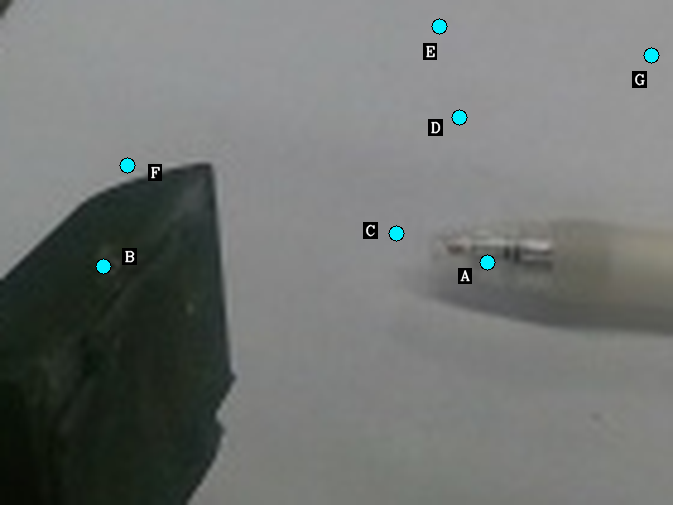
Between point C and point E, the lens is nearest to point C.
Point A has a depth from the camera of 14.1cm.
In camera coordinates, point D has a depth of 16.8cm.
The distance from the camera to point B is 7.9cm.
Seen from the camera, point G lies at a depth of 17.8cm.
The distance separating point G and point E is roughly 3.8cm.
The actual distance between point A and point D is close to 3.5cm.
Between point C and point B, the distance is 7.9cm.
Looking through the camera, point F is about 16.0cm away.
